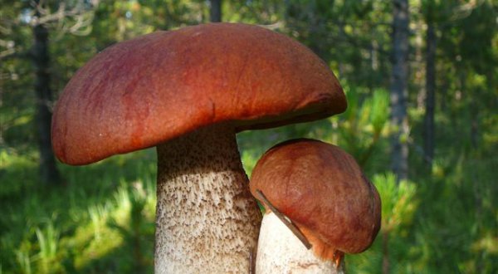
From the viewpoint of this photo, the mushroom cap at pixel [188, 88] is 0.27 m away.
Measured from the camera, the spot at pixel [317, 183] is 0.29 m away.
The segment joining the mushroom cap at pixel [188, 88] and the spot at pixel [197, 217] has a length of 0.08 m.
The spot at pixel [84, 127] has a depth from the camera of 0.29 m.
